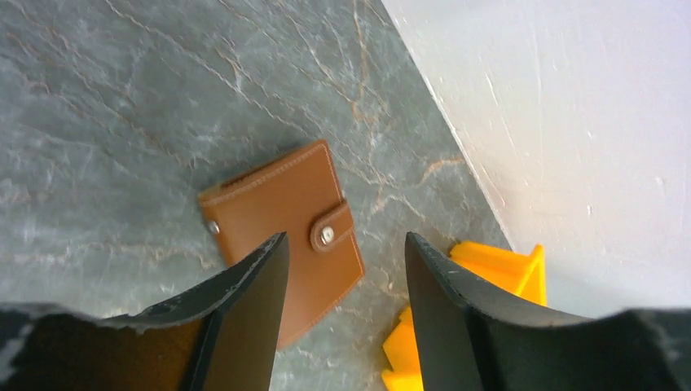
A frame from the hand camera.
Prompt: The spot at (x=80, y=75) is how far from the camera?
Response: ~13.4cm

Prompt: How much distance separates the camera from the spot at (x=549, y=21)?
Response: ~20.4cm

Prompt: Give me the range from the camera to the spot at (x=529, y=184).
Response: ~34.9cm

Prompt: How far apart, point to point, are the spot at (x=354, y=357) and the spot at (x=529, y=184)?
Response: ~23.4cm

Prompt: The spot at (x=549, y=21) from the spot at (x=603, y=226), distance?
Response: ~23.4cm

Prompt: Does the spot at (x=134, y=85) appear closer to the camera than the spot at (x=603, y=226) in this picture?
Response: yes

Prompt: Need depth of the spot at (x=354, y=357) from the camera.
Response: ~27.3cm

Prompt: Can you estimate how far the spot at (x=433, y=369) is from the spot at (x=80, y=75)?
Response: ~16.3cm

